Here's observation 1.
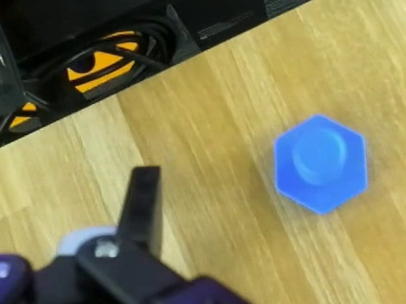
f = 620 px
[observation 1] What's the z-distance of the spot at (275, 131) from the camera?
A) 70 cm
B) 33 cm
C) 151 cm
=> B)
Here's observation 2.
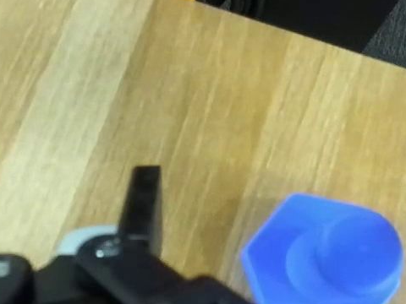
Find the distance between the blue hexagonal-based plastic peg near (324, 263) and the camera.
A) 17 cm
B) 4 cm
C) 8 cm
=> A)
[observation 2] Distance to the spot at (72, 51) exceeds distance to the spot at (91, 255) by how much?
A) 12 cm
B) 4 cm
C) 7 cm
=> A)
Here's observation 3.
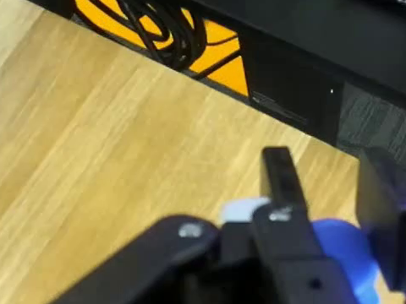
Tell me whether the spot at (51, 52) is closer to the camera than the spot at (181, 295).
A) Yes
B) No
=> B)
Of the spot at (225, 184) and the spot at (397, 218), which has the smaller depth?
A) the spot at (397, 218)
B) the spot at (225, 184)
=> A)
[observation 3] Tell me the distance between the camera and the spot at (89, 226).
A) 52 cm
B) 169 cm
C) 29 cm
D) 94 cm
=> C)
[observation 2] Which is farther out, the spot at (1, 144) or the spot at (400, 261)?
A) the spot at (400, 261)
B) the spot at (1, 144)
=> B)
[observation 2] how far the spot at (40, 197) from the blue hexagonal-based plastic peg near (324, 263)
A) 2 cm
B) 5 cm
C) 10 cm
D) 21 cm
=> C)
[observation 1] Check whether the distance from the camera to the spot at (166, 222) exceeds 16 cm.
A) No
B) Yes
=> B)
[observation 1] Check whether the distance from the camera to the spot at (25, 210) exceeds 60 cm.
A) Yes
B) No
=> B)
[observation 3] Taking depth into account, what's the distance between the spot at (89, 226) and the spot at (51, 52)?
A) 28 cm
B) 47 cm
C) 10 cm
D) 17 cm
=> C)
